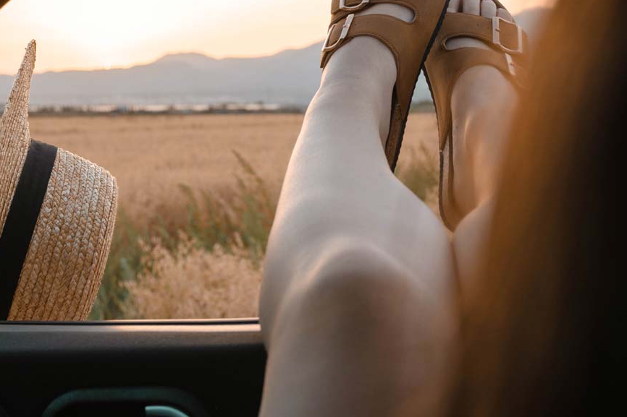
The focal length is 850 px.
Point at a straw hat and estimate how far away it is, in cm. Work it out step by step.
Pixel: (29, 223)
Opposite edges: (29, 44), (31, 317)
Span in pixels = √((31 - 29)² + (317 - 44)²) = 273 px
True span ≈ 29.0 cm
Distance = focal length × true span / span in pixels = 850 × 29.0 / 273 = 90.3 cm
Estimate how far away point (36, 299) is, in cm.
90.5
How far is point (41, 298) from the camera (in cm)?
90.9
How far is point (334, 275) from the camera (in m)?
0.662
